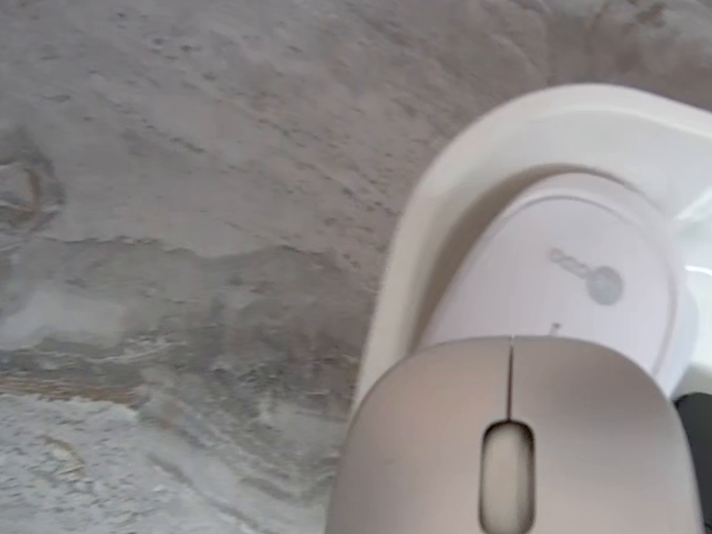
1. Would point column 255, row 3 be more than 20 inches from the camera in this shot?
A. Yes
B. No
B
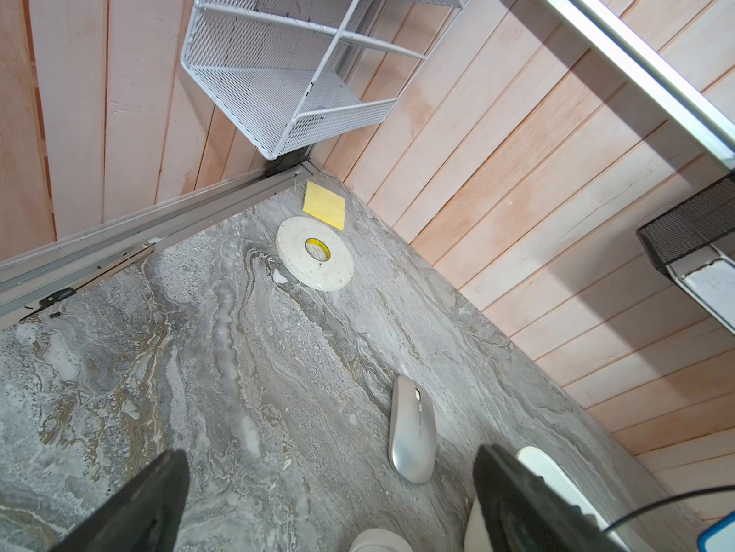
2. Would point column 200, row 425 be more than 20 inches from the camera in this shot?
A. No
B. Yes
A
